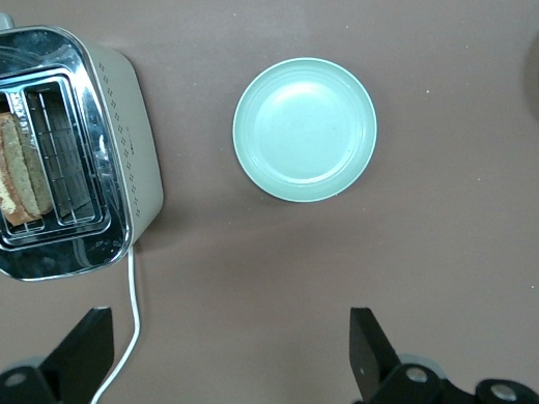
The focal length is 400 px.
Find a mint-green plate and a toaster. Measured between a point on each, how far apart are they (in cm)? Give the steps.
Mint-green plate: pixel (305, 128), depth ≈ 56.9 cm
Toaster: pixel (48, 154), depth ≈ 40.6 cm
Difference in the image plane ≈ 28.2 cm
Depth difference = 56.9 - 40.6 = 16.3 cm
Straight-line distance = √(difference in the image plane² + depth difference²) = √(28.2² + 16.3²) = 32.6 cm
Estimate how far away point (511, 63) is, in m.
0.57
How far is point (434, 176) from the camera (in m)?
0.59
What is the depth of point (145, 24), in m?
0.55
